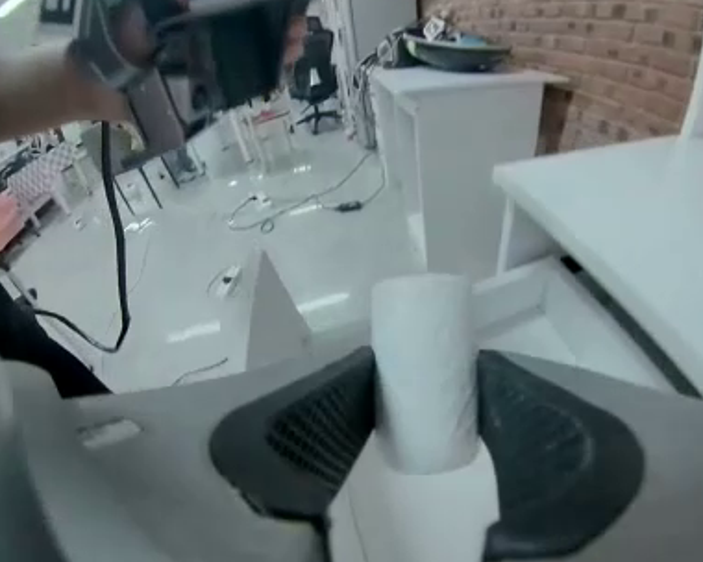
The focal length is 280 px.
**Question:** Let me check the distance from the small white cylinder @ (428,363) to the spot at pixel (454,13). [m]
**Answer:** 1.998 m

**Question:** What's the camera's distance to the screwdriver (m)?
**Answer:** screwdriver not found

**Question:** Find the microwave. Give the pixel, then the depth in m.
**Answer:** not in view

